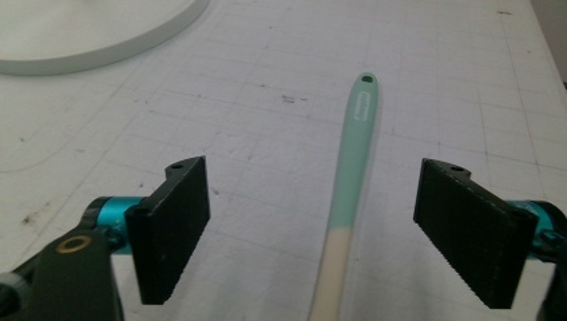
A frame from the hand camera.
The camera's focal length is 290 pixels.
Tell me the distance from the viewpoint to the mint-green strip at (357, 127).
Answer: About 16.4 cm from the camera.
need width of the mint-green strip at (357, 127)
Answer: Around 1.5 cm across.
